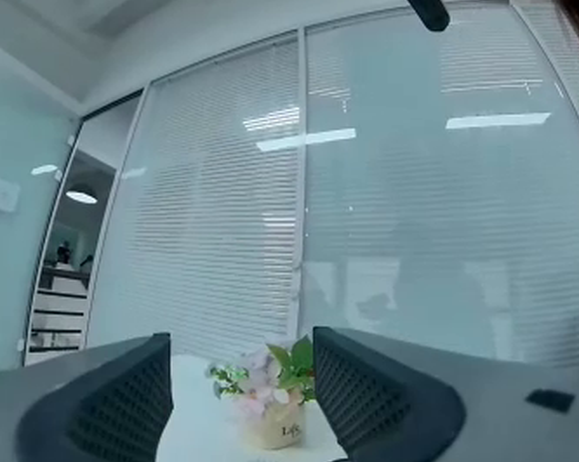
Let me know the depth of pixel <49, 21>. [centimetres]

124.3

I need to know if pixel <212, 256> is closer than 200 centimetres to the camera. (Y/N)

Y

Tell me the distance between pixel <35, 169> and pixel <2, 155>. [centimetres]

27.2

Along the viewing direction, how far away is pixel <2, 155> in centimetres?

109.1

